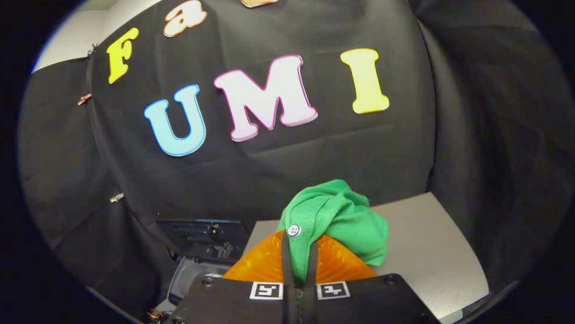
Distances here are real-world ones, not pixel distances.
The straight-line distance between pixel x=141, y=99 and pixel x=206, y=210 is 71.6 cm.
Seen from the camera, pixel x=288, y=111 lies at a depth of 72.5 cm.
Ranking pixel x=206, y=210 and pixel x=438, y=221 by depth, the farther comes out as pixel x=206, y=210.
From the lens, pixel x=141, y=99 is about 70.3 cm away.
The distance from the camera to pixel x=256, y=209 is 89.4 cm.
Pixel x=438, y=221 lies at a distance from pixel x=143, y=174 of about 121.8 cm.
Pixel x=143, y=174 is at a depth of 84.7 cm.
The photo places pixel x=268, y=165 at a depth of 81.0 cm.
